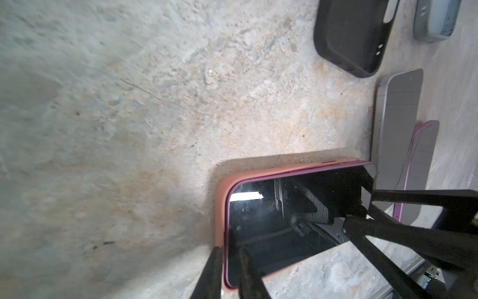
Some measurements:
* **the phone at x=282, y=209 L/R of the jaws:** Right.
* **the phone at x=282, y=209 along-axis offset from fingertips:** 2.7 cm.
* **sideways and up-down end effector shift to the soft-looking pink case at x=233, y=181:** 0.2 cm right / 3.4 cm up.
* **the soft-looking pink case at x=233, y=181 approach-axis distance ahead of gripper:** 2.0 cm.
